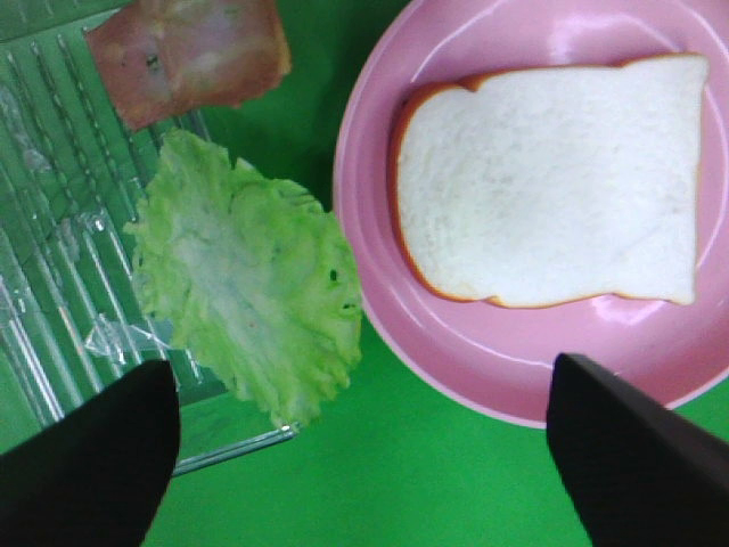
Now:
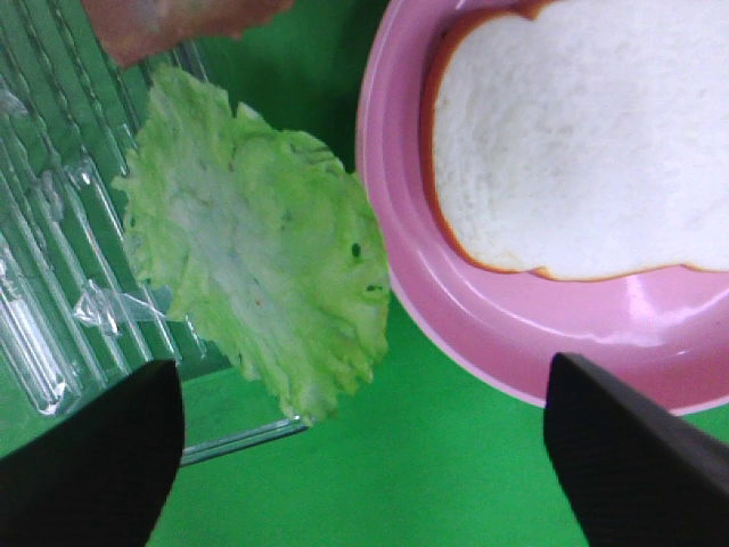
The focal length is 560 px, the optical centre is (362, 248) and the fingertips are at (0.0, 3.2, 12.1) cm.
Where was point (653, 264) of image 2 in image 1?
[588, 293]
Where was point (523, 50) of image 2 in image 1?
[468, 115]
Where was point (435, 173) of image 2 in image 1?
[401, 217]
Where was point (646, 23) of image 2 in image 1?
[566, 93]
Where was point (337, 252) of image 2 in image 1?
[318, 277]
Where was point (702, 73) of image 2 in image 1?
[615, 133]
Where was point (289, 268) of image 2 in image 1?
[278, 293]
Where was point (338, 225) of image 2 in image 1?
[319, 254]
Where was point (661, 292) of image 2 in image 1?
[596, 318]
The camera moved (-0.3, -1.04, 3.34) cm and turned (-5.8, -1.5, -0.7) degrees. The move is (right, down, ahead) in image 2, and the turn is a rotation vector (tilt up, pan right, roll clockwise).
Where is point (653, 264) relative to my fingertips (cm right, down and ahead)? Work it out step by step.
Match in image 1: (588, 293)
Lens distortion: small
With the camera's turn undone = (588, 293) rotated by (5.8, 1.5, 0.7) degrees = (604, 239)
Disparity in x = 604 - 653 = -49 px
Pixels from centre = 604 - 362 = 242 px
Depth = (focal length * move right - pixels from centre * move ahead) / disparity = (560 * (-0.3) - 242 * 3.34) / (-49) = (-168 - 808.28) / (-49) = -976.28 / (-49) = 19.9 cm
Right of the camera = (x - centre x) * depth / focal length = (653 - 362) * 19.9 / 560 = 10.3 cm
Down from the camera = (y - centre y) * depth / focal length = (264 - 248) * 19.9 / 560 = 0.6 cm
Offset = (right, down, depth) - fingertips = (10.3, 0.6, 19.9) - (0.0, 3.2, 12.1) = (10.3, -2.6, 7.8) cm
Would the fingertips close on that exact spot? no
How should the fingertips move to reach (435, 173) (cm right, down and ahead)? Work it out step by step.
Match in image 1: (401, 217)
Lens distortion: small
With the camera's turn undone = (401, 217) rotated by (5.8, 1.5, 0.7) degrees = (417, 160)
Disparity in x = 417 - 435 = -18 px
Pixels from centre = 417 - 362 = 55 px
Depth = (focal length * move right - pixels from centre * move ahead) / disparity = (560 * (-0.3) - 55 * 3.34) / (-18) = (-168 - 183.7) / (-18) = -351.7 / (-18) = 19.5 cm
Right of the camera = (x - centre x) * depth / focal length = (435 - 362) * 19.5 / 560 = 2.5 cm
Down from the camera = (y - centre y) * depth / focal length = (173 - 248) * 19.5 / 560 = -2.6 cm
Offset = (right, down, depth) - fingertips = (2.5, -2.6, 19.5) - (0.0, 3.2, 12.1) = (2.5, -5.8, 7.4) cm
Would the fingertips close on that exact spot? no
